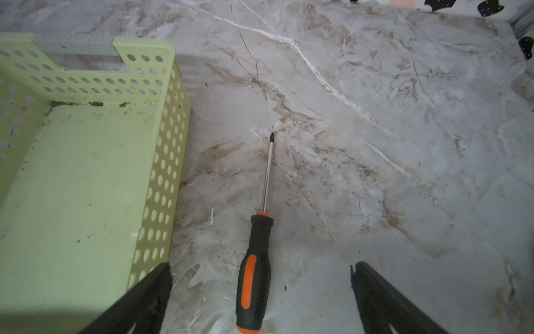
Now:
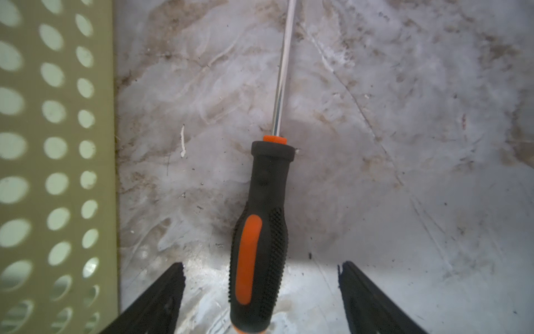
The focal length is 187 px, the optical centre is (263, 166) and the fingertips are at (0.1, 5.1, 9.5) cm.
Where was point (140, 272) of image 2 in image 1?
[174, 304]
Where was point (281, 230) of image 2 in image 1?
[267, 263]
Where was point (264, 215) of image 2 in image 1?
[257, 254]
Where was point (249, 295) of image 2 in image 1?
[249, 302]
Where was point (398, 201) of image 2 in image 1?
[333, 250]
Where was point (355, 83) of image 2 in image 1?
[302, 186]
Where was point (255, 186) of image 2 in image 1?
[252, 240]
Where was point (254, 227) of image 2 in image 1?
[252, 260]
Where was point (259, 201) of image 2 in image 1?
[255, 247]
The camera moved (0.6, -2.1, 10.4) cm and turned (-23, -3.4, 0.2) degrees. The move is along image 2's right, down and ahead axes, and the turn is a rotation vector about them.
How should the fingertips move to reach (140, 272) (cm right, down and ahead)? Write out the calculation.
Same point in image 1: (174, 304)
Lens distortion: small
Corrected for the turn = (174, 304) rotated by (23, 3.4, -0.2) degrees = (201, 209)
Parallax in y = 209 - 272 = -63 px
Pixels from centre = 209 - 166 = 43 px
Depth = (focal length * move down - pixels from centre * move ahead) / parallax = (187 * (-2.1) - 43 * 10.4) / (-63) = (-392.7 - 447.2) / (-63) = -839.9 / (-63) = 13.3 cm
Right of the camera ~ -8.8 cm
Down from the camera ~ 7.1 cm
Offset = (right, down, depth) - fingertips = (-8.8, 7.1, 13.3) - (0.1, 5.1, 9.5) = (-8.9, 2.0, 3.8) cm
Would closing now pinch that exact spot? no
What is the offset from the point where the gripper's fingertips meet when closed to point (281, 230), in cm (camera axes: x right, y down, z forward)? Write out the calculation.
Same point in image 1: (267, 263)
Lens distortion: small, but non-square pixels can throw off triangulation
Depth ~ 9.8 cm
Right of the camera ~ 1.0 cm
Down from the camera ~ 3.1 cm
Offset = (right, down, depth) - fingertips = (1.0, 3.1, 9.8) - (0.1, 5.1, 9.5) = (0.9, -2.0, 0.3) cm
Would closing now pinch that exact spot? maybe
